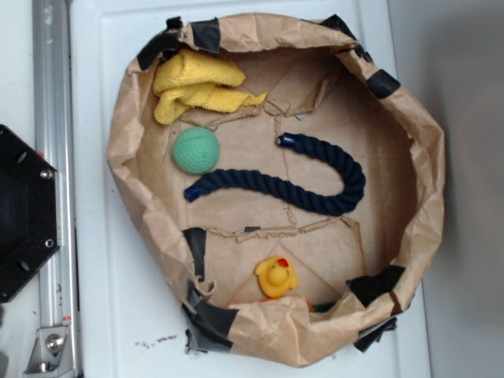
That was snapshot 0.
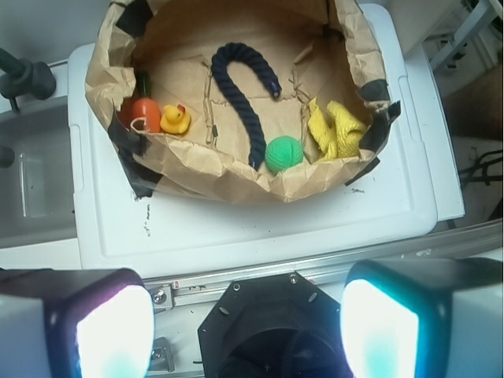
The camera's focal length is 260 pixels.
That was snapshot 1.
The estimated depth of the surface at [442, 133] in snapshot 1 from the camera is 30 cm.
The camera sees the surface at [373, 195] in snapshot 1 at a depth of 30 cm.
